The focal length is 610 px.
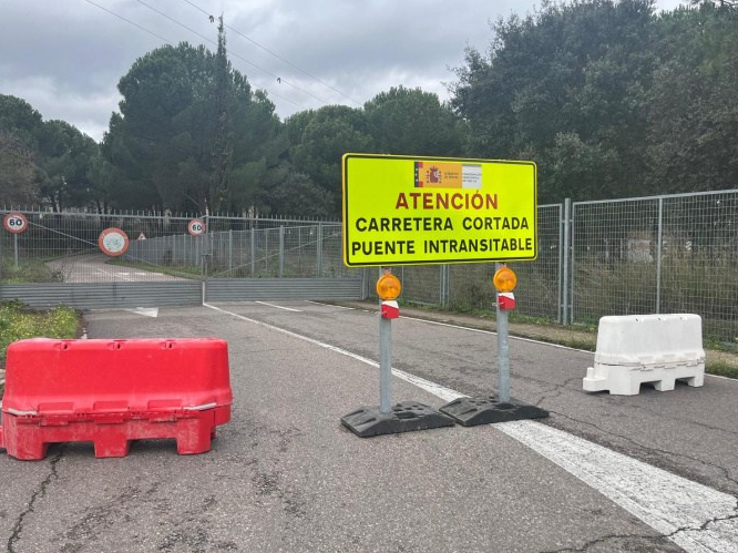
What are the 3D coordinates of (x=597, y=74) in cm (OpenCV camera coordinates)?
(873, -770, 2320)

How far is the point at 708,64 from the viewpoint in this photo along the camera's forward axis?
16.1 metres

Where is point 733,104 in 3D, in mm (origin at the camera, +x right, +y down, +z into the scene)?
(10083, -4759, 16827)

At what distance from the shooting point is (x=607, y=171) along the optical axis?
2415cm

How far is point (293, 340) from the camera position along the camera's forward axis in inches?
405

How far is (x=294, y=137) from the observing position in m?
63.8

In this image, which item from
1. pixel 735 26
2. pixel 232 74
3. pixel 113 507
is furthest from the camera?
pixel 232 74

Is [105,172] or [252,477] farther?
[105,172]

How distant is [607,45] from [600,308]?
16858 mm

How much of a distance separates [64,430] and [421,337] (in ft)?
23.3

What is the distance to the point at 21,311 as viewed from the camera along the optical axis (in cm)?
1426

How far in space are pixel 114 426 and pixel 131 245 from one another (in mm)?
12980

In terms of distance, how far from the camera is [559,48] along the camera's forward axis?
1004 inches

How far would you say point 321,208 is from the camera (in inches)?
2047

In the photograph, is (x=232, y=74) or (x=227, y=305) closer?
(x=227, y=305)

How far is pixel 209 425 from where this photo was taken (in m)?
4.53

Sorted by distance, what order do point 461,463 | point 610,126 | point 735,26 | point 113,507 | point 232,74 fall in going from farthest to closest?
point 232,74
point 610,126
point 735,26
point 461,463
point 113,507

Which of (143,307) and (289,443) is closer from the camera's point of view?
(289,443)

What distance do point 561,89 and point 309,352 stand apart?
66.0ft

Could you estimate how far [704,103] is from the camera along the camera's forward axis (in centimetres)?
1821

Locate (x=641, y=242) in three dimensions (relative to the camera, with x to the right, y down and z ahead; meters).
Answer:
(4.77, -0.60, 10.69)

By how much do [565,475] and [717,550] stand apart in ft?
3.51

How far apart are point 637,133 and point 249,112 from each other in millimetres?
32588
